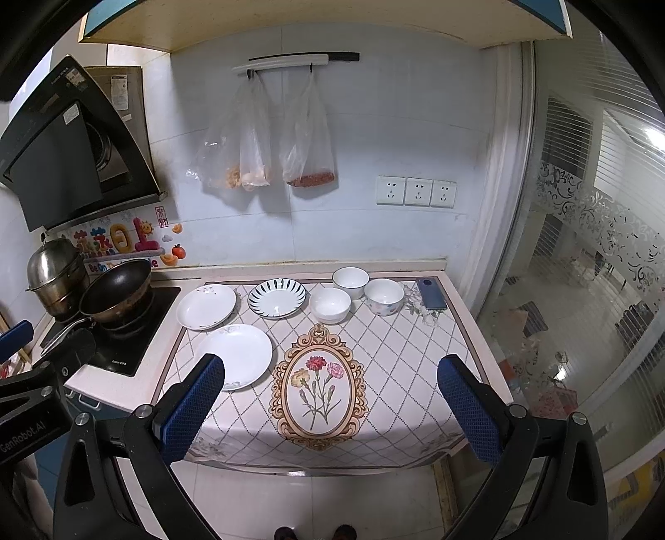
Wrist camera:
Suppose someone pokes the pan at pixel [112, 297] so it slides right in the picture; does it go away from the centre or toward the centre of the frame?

Toward the centre.

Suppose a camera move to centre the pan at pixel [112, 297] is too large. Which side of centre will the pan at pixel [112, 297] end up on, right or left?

Right.

